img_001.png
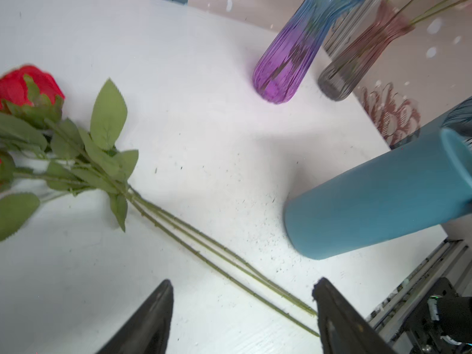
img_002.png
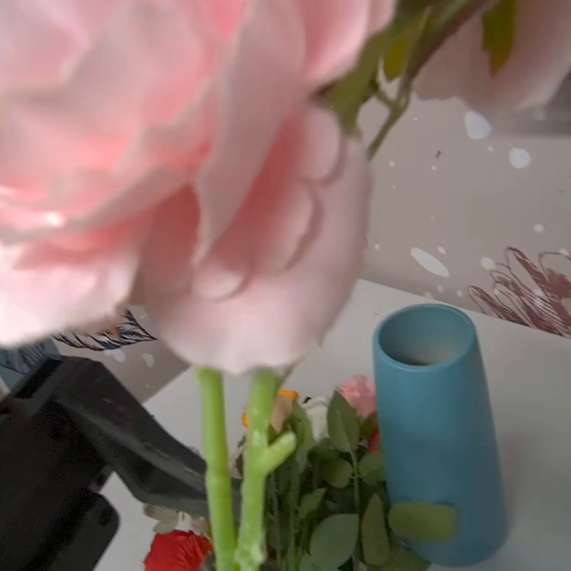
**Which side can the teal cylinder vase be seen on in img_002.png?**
right

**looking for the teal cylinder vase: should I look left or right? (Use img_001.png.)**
right

